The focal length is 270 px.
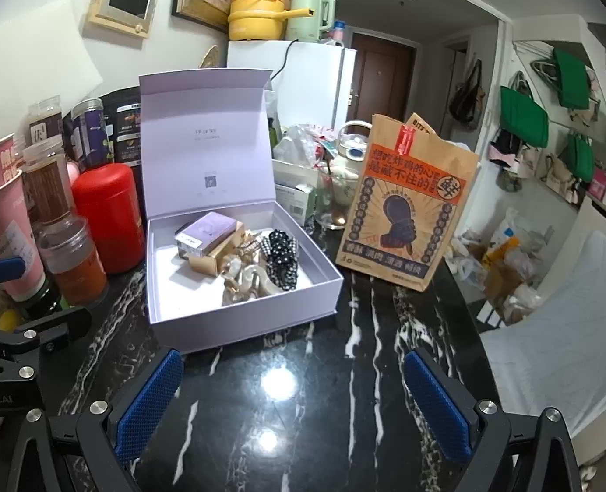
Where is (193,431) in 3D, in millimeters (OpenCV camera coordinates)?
(-102, 171, 191)

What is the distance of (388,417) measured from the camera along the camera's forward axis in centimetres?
22.7

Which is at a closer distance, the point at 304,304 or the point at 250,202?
the point at 304,304

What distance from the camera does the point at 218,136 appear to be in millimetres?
415

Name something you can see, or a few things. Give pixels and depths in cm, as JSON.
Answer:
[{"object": "black dotted scrunchie", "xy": [282, 255], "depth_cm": 35.4}, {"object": "small purple carton", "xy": [207, 232], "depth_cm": 36.1}, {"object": "brown paper bag", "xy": [404, 207], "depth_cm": 35.3}, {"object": "lilac gift box", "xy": [229, 328], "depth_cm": 27.2}]

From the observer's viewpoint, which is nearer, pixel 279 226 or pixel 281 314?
pixel 281 314

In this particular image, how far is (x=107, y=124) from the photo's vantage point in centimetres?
33.9

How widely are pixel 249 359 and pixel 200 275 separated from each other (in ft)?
0.505

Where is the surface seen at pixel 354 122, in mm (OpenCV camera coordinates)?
(113, -269, 536)

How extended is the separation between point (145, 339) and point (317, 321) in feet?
0.709

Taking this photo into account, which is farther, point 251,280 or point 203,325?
point 251,280

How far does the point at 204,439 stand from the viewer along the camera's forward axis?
18.7 centimetres

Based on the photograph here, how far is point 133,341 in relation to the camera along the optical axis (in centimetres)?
26.1

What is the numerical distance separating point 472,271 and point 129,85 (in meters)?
2.143

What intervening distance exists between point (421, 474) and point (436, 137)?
378mm

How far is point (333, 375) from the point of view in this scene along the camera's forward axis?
26.7 centimetres

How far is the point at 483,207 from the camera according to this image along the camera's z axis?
178.1cm

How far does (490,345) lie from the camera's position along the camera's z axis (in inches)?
24.75
